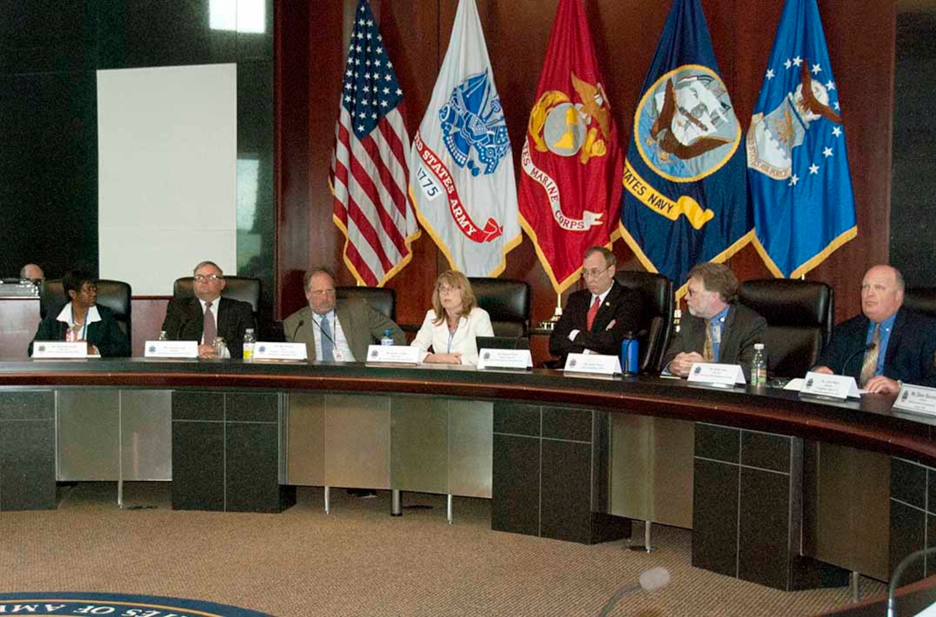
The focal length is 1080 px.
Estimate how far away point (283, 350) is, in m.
5.047
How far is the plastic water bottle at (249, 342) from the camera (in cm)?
517.2
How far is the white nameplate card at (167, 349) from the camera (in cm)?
510.9
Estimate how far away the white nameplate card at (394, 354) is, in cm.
496.9
